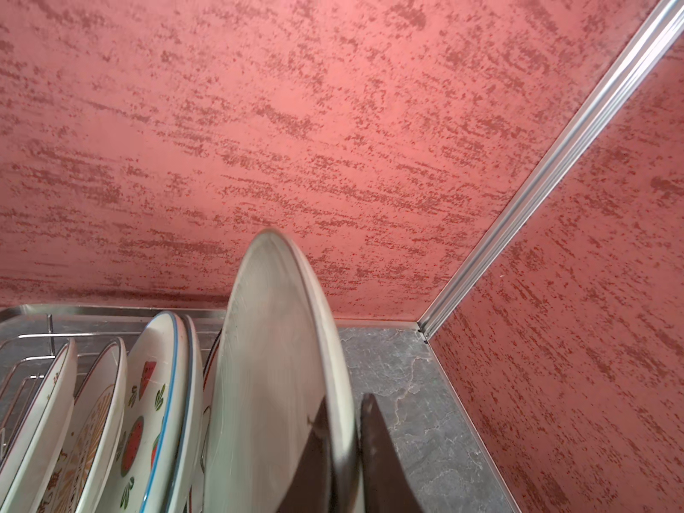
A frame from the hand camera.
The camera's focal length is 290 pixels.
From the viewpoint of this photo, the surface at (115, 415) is 18.8 cm away.
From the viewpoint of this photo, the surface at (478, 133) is 42.3 cm away.
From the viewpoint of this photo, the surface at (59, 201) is 31.9 cm away.
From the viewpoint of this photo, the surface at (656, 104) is 40.1 cm away.
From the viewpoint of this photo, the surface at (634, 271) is 40.4 cm away.
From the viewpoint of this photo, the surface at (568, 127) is 46.9 cm away.
